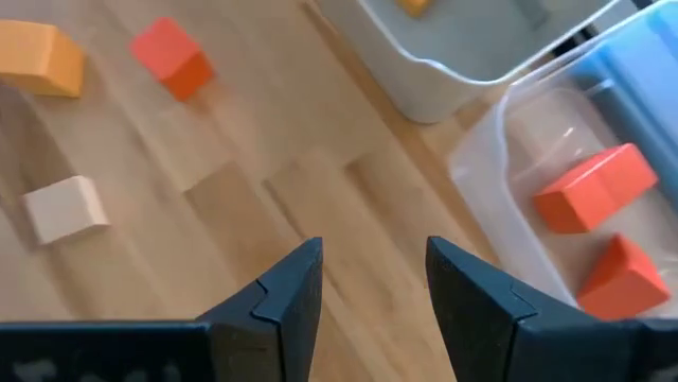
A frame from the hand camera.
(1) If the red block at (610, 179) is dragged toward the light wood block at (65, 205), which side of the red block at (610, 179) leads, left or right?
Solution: Left
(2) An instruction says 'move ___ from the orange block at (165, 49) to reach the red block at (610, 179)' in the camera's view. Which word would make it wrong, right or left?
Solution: Left
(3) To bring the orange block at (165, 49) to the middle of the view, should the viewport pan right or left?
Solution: Left
